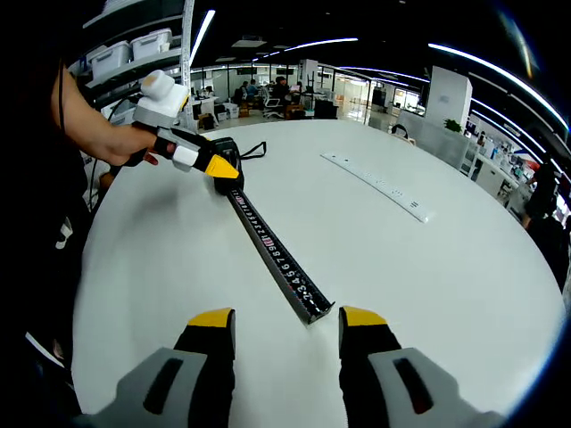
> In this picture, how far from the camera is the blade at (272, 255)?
That's 0.20 m.
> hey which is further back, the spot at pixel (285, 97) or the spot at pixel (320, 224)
The spot at pixel (285, 97).
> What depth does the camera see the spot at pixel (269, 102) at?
4.11 m.
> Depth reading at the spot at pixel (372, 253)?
That's 0.22 m.
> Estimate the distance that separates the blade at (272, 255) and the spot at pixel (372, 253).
That's roughly 0.12 m.
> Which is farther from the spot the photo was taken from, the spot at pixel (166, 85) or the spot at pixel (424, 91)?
The farther one is the spot at pixel (424, 91).
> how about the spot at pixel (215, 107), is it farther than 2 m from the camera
Yes
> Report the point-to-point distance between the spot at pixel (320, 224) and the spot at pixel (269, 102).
Looks like 4.90 m.
